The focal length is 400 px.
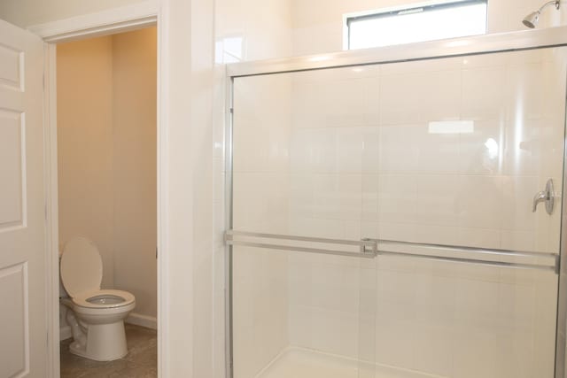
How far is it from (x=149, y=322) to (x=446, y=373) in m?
2.30

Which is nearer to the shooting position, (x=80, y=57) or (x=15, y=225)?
(x=15, y=225)

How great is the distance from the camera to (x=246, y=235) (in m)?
2.04

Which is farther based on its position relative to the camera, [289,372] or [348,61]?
[289,372]

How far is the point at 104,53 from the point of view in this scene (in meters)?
3.31

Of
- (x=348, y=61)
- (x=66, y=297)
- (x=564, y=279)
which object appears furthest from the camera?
(x=66, y=297)

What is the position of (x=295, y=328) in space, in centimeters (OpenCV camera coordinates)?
(7, 84, 240)

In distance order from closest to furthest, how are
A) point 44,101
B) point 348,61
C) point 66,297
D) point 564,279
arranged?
point 564,279 → point 348,61 → point 44,101 → point 66,297

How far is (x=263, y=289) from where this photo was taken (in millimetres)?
2244

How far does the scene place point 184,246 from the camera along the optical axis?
1774 mm

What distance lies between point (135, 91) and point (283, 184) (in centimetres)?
184

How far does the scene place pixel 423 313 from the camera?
2.11 meters

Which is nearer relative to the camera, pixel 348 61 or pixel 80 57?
pixel 348 61

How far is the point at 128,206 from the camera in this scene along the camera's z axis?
336 cm

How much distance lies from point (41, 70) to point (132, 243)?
1636 mm

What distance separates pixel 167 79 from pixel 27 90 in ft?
2.77

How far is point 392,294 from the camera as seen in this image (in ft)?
6.91

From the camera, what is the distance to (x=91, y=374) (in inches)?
101

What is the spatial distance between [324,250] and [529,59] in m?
1.20

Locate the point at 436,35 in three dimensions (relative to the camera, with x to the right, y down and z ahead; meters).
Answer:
(0.97, -0.97, 2.52)

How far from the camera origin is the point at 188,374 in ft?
5.89

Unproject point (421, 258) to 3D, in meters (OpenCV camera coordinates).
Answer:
(0.62, 0.31, 1.80)

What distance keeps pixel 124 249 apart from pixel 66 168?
0.81 m
